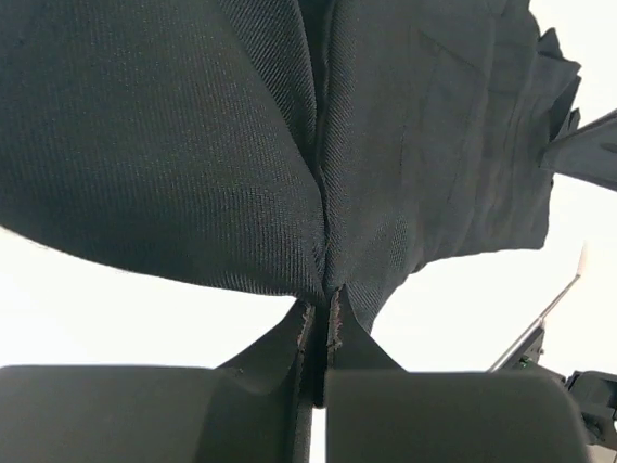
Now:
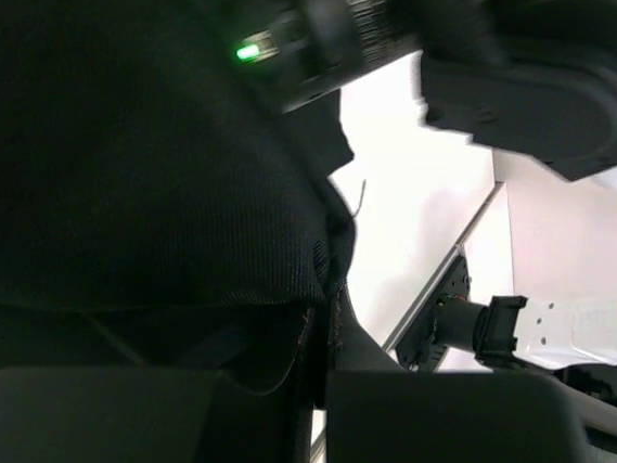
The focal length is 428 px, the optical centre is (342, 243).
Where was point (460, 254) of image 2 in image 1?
[540, 326]
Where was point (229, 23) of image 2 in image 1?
moved
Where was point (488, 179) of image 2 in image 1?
[573, 268]
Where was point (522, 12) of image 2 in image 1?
out of view
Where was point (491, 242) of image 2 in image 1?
[560, 326]
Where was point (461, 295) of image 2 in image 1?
[534, 363]
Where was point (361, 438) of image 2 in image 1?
on the gripper
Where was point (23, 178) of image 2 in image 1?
moved
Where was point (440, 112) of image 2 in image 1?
moved
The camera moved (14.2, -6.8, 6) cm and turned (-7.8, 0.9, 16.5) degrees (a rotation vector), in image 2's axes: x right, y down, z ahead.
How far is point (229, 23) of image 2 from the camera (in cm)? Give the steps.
Match in image 1: it moved, so can't triangulate
Depth by eye ~ 12.0 cm
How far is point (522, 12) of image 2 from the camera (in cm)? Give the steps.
Match in image 1: out of view, so can't triangulate
Depth by eye ~ 10.4 cm
